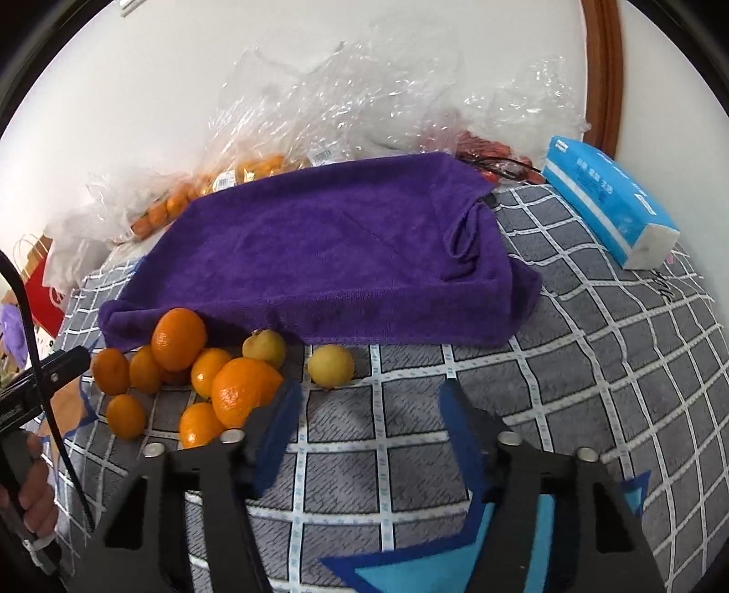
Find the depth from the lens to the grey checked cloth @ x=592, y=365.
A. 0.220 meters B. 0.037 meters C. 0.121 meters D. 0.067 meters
C
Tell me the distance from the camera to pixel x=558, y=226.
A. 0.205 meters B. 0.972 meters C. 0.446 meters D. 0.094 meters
A
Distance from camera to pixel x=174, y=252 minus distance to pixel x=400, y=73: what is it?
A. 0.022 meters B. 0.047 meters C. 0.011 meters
B
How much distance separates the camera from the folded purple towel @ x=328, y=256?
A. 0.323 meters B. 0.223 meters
B
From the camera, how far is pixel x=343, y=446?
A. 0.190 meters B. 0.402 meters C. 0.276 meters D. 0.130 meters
D
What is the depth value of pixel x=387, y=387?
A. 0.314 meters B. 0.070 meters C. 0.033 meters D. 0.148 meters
D
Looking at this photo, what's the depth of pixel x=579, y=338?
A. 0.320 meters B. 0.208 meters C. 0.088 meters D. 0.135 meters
D
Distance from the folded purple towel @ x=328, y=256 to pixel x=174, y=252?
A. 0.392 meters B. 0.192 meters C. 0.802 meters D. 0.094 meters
B
